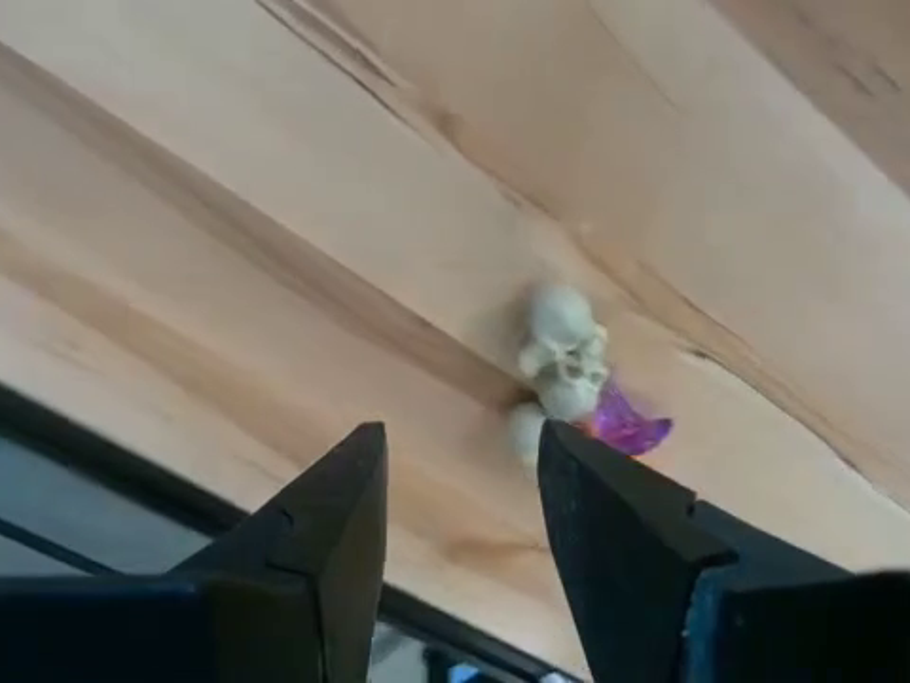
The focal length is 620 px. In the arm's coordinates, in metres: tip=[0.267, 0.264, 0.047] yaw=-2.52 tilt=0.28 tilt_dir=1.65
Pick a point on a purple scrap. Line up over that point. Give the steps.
Purple scrap: pixel (624, 418)
Where the gripper would land: (486, 302)
Error right in the image ≈ 0.039 m
Error up in the image ≈ -0.033 m
Image right, in the arm's axes = (cos(yaw), sin(yaw)) = (cos(-2.52), sin(-2.52)) = (-0.813, -0.582)
Image up, in the arm's axes = (-sin(yaw), cos(yaw)) = (0.582, -0.813)
Move = error right × image right + error up × image up = 0.039 × (-0.813, -0.582) + (-0.033) × (0.582, -0.813) = (-0.051, 0.004) m
Goal = tip + move = (0.267, 0.264) + (-0.051, 0.004) = (0.216, 0.268) m
Length of the move = √((-0.051)² + 0.004²) = 0.051 m
Lined up before the move (within 0.02 m)? 0.051 ≥ 0.02, so no
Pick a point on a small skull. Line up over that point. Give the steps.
Small skull: pixel (564, 355)
Where the gripper would land: (486, 302)
Error right in the image ≈ 0.020 m
Error up in the image ≈ -0.013 m
Image right, in the arm's axes = (cos(yaw), sin(yaw)) = (cos(-2.52), sin(-2.52)) = (-0.813, -0.582)
Image up, in the arm's axes = (-sin(yaw), cos(yaw)) = (0.582, -0.813)
Move = error right × image right + error up × image up = 0.020 × (-0.813, -0.582) + (-0.013) × (0.582, -0.813) = (-0.024, -0.001) m
Goal = tip + move = (0.267, 0.264) + (-0.024, -0.001) = (0.243, 0.263) m
Length of the move = √((-0.024)² + (-0.001)²) = 0.024 m
Lined up before the move (within 0.02 m)? 0.024 ≥ 0.02, so no
